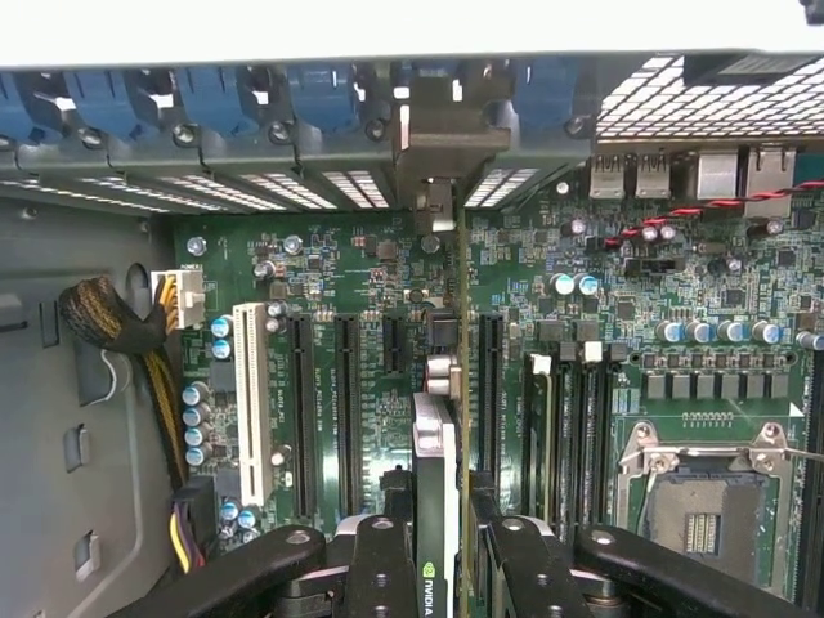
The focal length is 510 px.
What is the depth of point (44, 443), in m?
0.156
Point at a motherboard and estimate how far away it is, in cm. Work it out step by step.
Pixel: (641, 367)
Edges: (183, 350), (809, 398)
Size in the image = √((809 − 183)² + (398 − 350)²) = 628 px
Physical size ≈ 27.8 cm
Distance from the camera = focal length × physical size ÷ size in the image = 510 × 27.8 ÷ 628 = 22.6 cm
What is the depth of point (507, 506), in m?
0.228
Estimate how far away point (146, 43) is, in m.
0.066
